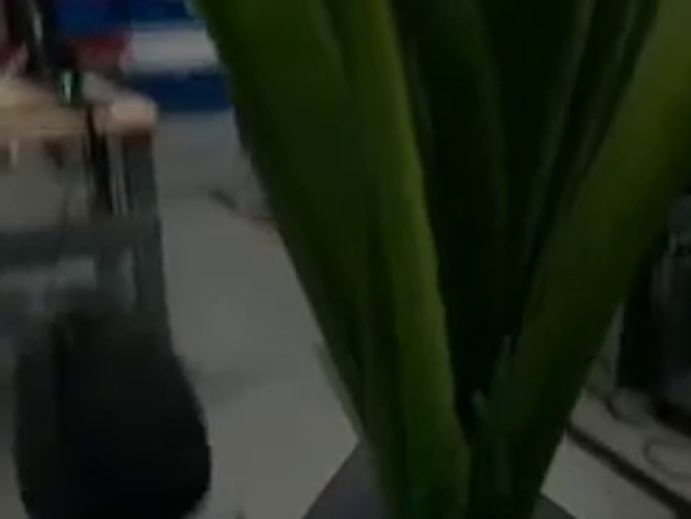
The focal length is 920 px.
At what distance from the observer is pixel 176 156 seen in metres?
5.633

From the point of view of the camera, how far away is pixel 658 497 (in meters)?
2.279

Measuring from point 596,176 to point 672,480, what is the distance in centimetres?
249.8

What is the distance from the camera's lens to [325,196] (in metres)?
0.072

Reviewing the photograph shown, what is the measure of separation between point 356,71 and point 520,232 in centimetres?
2.1

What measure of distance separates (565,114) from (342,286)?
0.086ft

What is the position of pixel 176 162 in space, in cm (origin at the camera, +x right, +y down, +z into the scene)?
(-101.7, -57.5, 556.1)

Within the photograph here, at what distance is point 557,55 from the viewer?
0.270 feet

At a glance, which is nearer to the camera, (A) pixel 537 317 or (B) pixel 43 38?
(A) pixel 537 317

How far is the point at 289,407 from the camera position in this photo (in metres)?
2.768

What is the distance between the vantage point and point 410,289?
0.073 m

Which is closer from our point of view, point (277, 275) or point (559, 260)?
point (559, 260)

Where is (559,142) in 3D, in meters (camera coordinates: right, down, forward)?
(0.019, -0.010, 0.082)

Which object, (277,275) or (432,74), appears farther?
(277,275)

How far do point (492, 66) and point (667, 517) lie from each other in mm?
2345

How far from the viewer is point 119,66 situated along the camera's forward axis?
17.887 ft

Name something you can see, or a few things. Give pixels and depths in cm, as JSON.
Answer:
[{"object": "stems", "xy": [469, 238], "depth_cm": 8.1}]

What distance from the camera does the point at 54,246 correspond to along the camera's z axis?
2.586m
